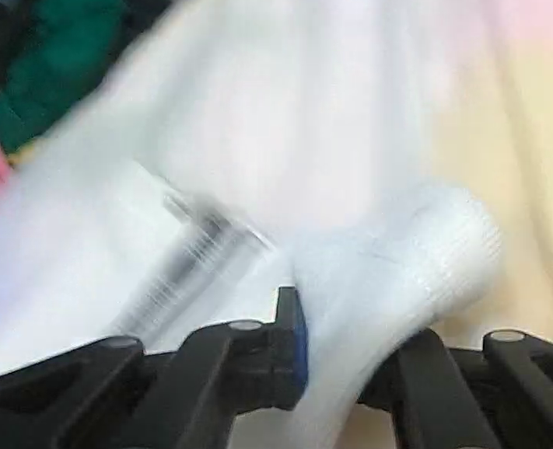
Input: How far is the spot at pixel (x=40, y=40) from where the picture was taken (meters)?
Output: Estimated at 0.925 m.
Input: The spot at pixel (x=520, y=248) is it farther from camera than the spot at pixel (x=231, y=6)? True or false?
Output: false
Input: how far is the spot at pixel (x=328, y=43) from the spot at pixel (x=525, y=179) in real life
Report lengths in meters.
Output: The distance is about 0.141 m.
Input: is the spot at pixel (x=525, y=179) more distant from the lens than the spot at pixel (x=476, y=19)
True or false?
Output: false
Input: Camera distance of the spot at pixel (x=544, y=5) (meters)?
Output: Around 0.224 m.
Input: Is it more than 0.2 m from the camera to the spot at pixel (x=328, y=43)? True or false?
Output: true
